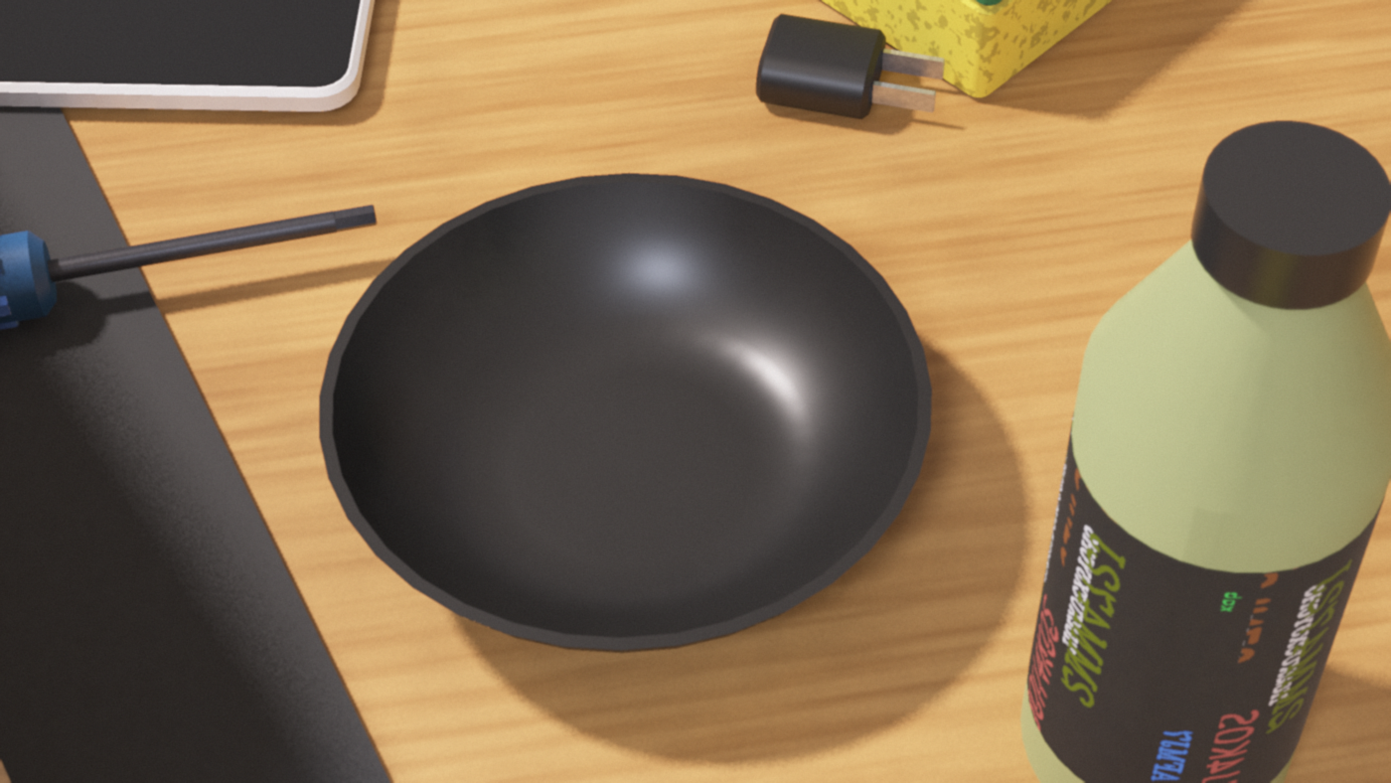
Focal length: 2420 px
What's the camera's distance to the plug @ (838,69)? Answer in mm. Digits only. 623
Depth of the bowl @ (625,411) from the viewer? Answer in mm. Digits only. 566
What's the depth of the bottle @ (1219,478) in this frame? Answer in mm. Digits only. 406
